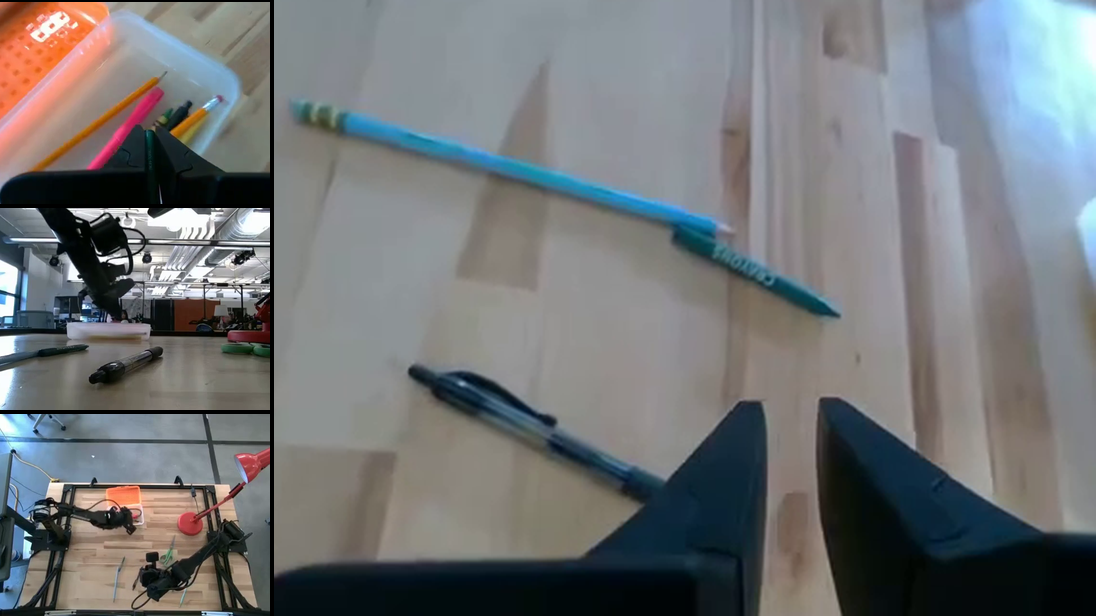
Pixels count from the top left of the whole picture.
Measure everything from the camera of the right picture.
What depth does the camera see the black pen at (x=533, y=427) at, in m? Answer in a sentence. The black pen at (x=533, y=427) appears at a camera distance of 0.236 m.
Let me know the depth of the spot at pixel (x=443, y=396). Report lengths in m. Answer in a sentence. The range from the camera to the spot at pixel (x=443, y=396) is 0.231 m.
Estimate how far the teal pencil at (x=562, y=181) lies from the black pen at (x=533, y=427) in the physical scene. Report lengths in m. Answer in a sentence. The distance from the black pen at (x=533, y=427) to the teal pencil at (x=562, y=181) is 0.108 m.
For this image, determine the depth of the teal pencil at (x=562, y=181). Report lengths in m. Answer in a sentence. In camera coordinates, the teal pencil at (x=562, y=181) has a depth of 0.276 m.
